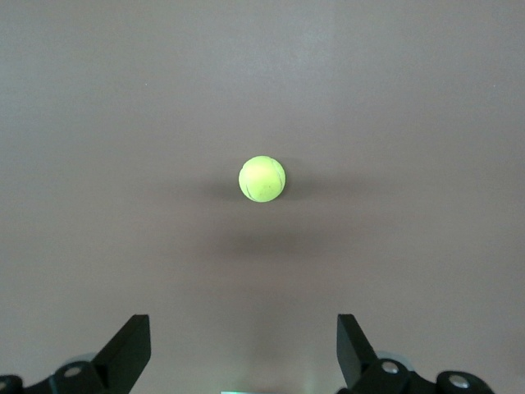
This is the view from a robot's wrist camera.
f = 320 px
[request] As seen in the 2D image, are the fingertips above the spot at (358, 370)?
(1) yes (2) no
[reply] 1
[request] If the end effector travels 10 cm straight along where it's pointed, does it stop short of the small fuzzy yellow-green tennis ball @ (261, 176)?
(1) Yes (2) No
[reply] 1
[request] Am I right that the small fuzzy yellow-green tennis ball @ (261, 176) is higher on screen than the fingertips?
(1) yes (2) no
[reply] 1
